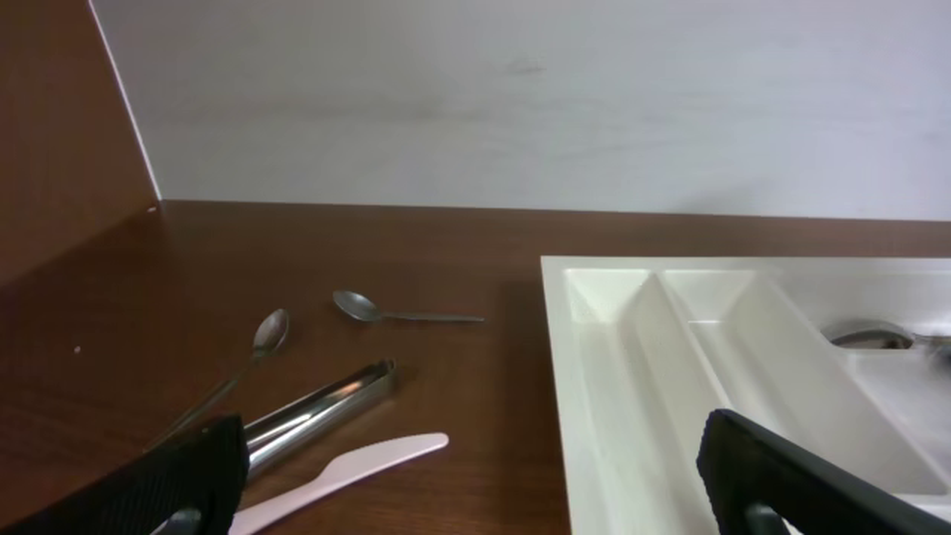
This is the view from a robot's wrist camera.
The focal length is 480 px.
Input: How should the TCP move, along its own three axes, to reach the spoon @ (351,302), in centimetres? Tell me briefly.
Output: It's 11.0cm left, 14.0cm down and 29.4cm forward in the gripper's frame.
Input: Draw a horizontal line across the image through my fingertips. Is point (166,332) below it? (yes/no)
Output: No.
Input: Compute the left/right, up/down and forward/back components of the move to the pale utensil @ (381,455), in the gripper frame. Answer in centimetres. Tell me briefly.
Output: Shift 5.8cm left, 16.1cm down and 14.4cm forward.
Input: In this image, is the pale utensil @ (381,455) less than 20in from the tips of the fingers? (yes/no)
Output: yes
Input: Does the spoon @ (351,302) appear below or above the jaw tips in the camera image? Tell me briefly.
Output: The spoon @ (351,302) appears above the jaw tips in the camera image.
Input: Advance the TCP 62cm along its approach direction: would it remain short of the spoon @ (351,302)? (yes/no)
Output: no
